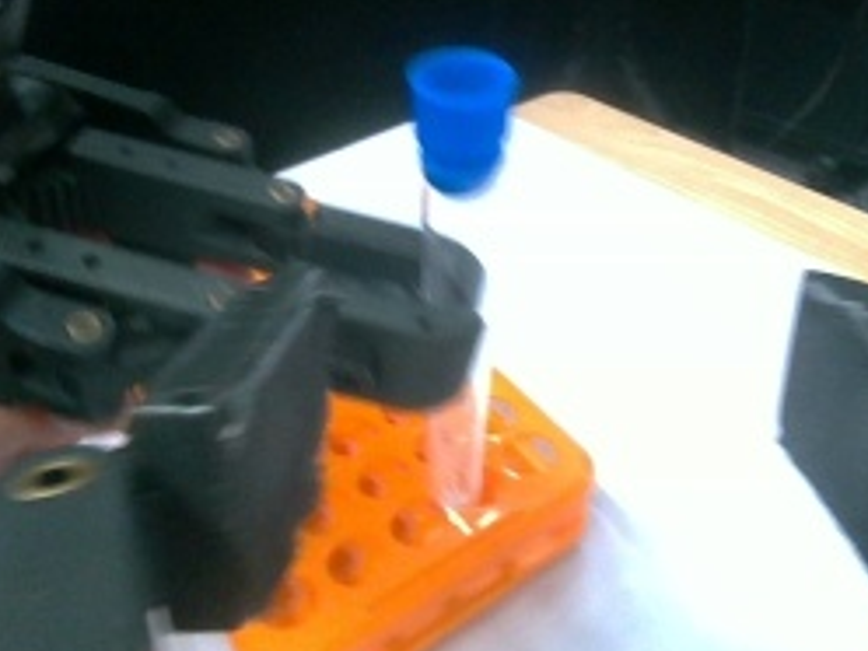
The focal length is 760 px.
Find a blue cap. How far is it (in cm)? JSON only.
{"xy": [460, 78], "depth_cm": 11.7}
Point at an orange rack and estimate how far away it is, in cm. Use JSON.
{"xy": [404, 568], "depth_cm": 22.7}
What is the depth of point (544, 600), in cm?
26.9
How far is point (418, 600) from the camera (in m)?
0.223
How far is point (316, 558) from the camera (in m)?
0.232
